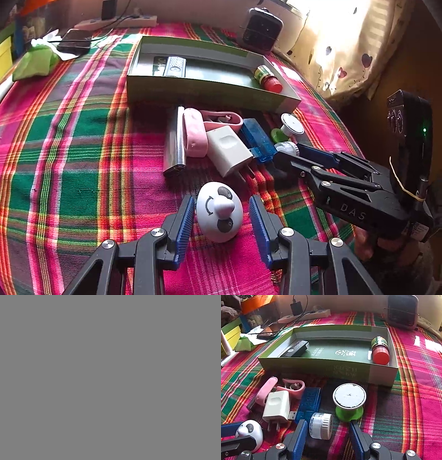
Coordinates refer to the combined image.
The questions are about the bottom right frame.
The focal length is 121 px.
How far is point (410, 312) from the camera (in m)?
0.244
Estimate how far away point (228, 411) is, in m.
0.176
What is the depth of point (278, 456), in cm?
6.7
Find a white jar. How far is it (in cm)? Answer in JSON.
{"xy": [321, 426], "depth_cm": 11.0}
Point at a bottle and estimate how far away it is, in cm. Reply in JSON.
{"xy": [380, 352], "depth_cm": 16.6}
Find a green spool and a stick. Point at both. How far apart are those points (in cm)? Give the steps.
Green spool: pixel (349, 402), depth ≈ 11.6 cm
Stick: pixel (298, 347), depth ≈ 22.3 cm
Gap across the image ≈ 12.6 cm
Depth gap = 22.3 − 11.6 = 10.7 cm
Distance = √(gap across the image² + depth gap²) = √(12.6² + 10.7²) = 16.5 cm
